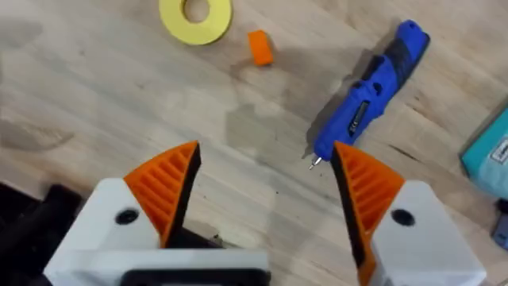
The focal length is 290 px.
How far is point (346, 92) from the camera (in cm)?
41.2
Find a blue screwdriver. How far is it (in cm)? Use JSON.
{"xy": [392, 66], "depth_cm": 36.9}
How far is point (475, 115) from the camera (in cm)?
42.5
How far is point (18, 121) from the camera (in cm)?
41.4
